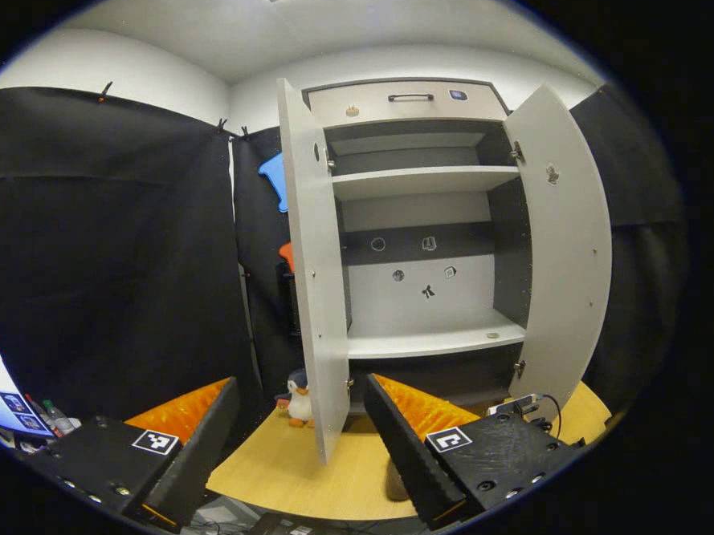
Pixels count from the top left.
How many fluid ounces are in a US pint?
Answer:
There are 16 US fluid ounces in a US pint.
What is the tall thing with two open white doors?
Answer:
A cabinet with shelves
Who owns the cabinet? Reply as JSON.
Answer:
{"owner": null, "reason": "The photo can't show who owns the cabinet."}
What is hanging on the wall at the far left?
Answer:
It is a large sheet of black fabric.
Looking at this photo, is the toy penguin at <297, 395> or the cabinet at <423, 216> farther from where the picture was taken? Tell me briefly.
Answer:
Looks like the cabinet.
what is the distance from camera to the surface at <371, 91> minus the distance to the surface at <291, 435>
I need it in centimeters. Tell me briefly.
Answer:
Roughly -10.2 centimetres.
